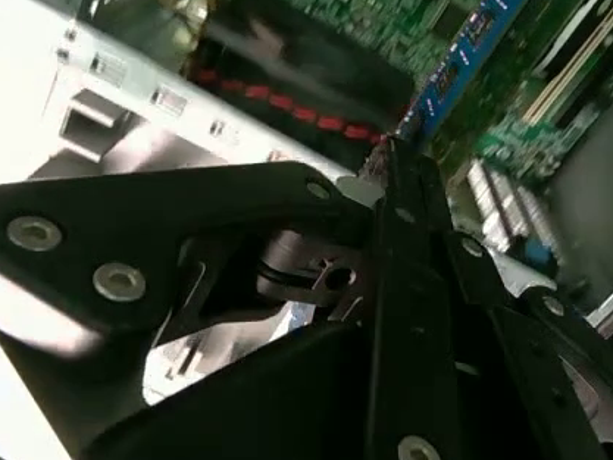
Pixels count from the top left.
[INFO] the point at 155,153 depth value (cm): 40.1
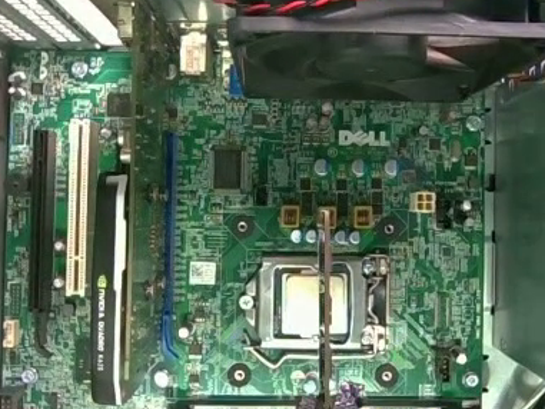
[INFO] the point at 474,405 depth value (cm): 28.8
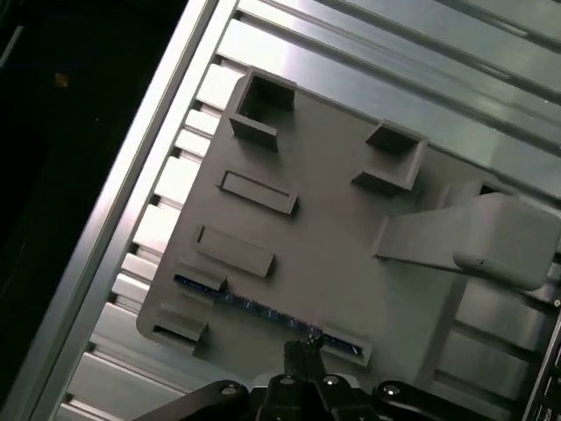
[INFO] the flat grey plastic fixture plate @ 333,254 depth value (cm): 25.6
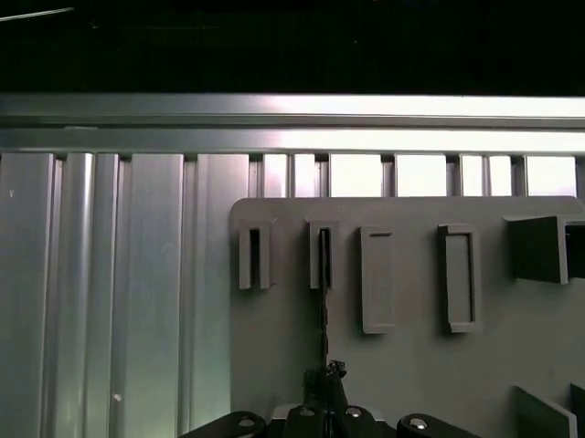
[INFO] the small slotted holder @ 322,256 depth value (cm): 18.3
